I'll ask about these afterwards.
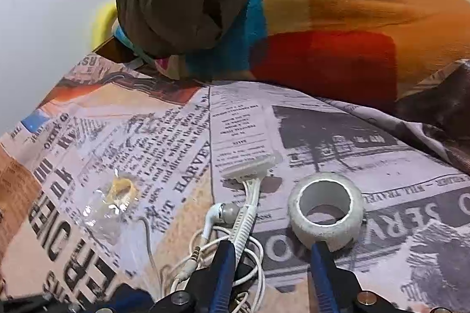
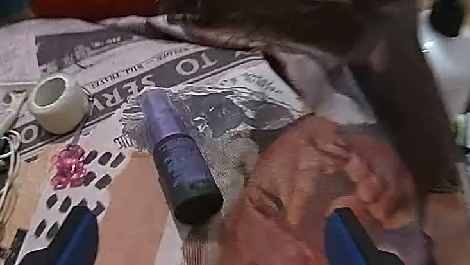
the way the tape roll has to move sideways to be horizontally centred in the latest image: right.
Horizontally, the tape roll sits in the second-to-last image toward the right.
